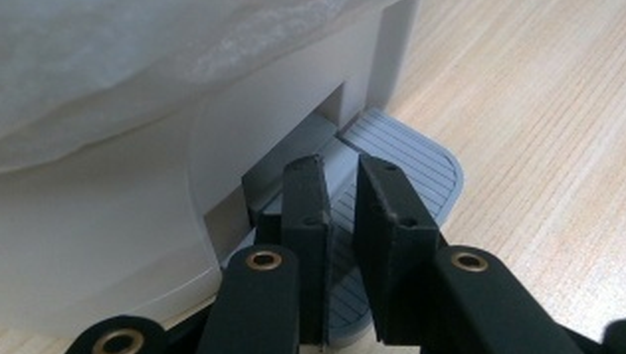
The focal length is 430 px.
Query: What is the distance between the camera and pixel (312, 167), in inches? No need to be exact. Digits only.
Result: 4
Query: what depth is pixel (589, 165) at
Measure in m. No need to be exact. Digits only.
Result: 0.14
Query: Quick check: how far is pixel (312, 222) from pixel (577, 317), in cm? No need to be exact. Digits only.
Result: 8
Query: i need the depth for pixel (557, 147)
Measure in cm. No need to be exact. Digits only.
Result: 14
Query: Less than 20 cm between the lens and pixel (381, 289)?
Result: Yes.
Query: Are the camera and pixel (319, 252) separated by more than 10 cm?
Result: No.
